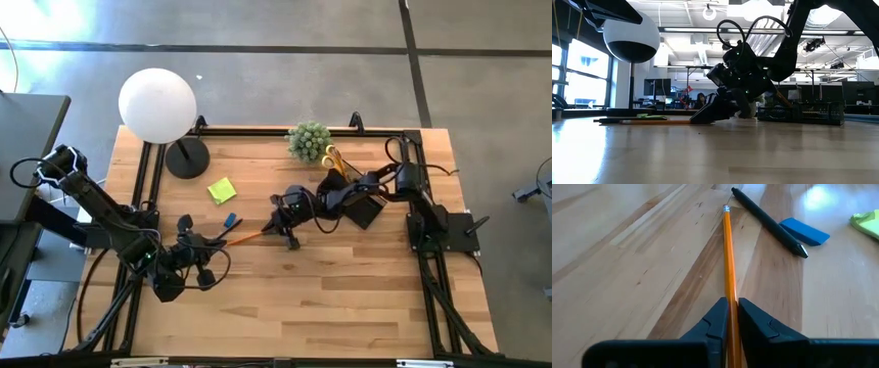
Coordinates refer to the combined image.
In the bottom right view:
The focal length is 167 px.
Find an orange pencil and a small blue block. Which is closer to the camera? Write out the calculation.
Orange pencil: at (728, 256), depth ~ 13.5 cm
Small blue block: at (803, 230), depth ~ 15.8 cm
Compare the depths: 13.5 < 15.8
Answer: orange pencil
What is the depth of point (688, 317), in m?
0.107
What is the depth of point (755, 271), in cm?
13.3
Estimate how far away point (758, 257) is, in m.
0.143
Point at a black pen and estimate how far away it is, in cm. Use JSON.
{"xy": [769, 220], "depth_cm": 16.7}
